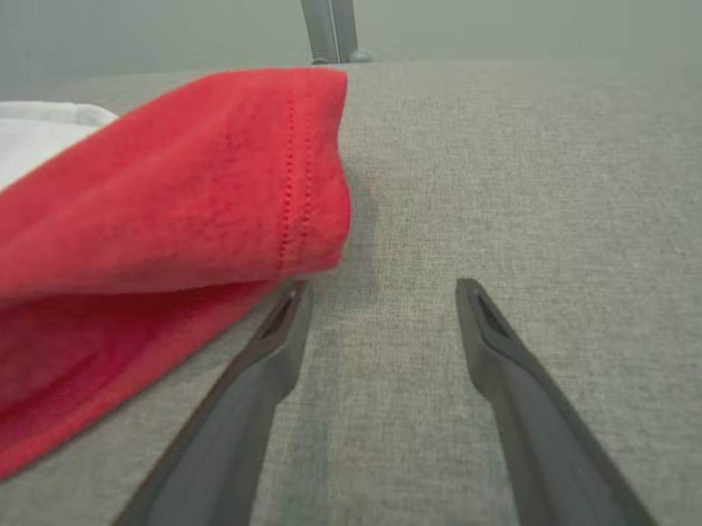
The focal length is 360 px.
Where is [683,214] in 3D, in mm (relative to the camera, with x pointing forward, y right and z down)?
(141, 140, -21)

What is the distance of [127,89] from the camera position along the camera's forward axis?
0.905ft

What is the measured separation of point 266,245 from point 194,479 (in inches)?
2.30

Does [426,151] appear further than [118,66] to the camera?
No

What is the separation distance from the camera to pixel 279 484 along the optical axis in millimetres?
98

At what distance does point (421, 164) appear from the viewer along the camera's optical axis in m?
0.173

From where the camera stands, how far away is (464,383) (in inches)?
4.27

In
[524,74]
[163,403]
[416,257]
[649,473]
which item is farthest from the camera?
[524,74]

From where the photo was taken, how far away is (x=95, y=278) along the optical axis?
0.289 ft

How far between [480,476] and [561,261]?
8.3cm

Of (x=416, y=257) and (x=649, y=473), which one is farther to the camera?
(x=416, y=257)

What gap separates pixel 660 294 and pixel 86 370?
190mm

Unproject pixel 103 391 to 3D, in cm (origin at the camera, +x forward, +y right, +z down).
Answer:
(11.0, -7.5, 3.9)

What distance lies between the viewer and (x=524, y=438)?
6.4 cm

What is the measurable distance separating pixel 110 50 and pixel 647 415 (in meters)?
0.800

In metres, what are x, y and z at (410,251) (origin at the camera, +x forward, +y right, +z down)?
(0.140, 0.024, -0.004)

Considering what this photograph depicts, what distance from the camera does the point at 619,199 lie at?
148 millimetres

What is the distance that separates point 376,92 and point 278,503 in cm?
22.1

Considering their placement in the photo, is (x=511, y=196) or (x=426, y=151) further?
(x=426, y=151)

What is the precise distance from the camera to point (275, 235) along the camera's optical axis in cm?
9.9

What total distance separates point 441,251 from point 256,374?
0.290ft

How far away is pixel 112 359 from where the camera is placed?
112mm

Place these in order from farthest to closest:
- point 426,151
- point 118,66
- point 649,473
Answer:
point 118,66, point 426,151, point 649,473
